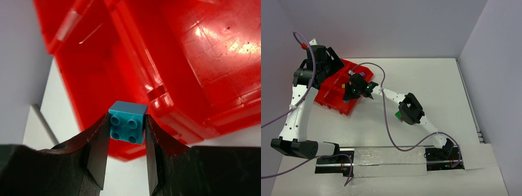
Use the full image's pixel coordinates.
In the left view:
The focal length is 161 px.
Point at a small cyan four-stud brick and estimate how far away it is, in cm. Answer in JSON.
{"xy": [127, 126], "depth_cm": 13.9}
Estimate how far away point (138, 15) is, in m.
0.14
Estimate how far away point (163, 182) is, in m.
0.06
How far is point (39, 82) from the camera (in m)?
0.44
